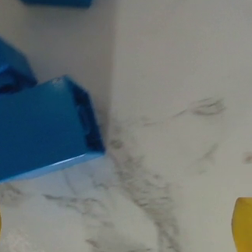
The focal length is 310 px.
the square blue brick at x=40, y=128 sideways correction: Left: 2.8 centimetres
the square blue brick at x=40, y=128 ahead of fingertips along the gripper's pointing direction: 2.9 centimetres
